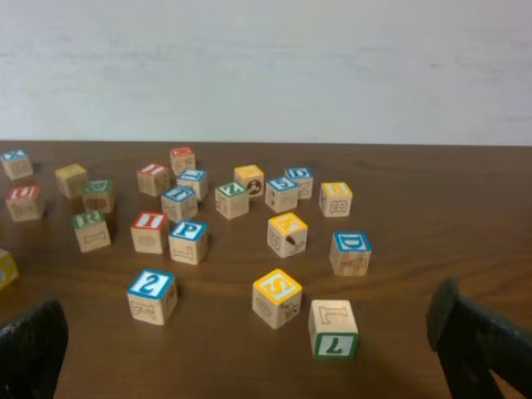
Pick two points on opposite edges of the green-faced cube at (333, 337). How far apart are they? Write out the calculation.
Real span: about 4.1 cm
Edges: (333, 300), (333, 358)
Span in the image = 358 - 300 = 58 px
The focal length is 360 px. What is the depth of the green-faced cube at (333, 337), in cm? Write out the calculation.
Depth = focal length * real span / span in the image = 360 * 4.1 / 58 = 25.4 cm
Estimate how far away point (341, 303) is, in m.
0.27
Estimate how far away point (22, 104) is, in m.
0.59
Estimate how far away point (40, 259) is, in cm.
36.2
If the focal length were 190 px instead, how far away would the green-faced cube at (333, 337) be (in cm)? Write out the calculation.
Depth = focal length * real span / span in the image = 190 * 4.1 / 58 = 13.4 cm
